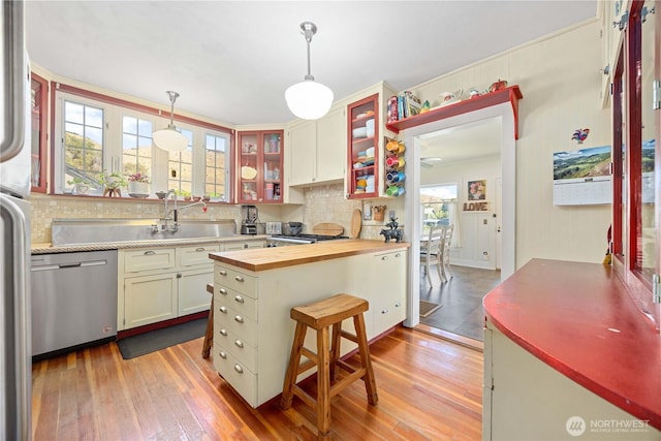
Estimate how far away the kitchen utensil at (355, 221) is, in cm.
301.8
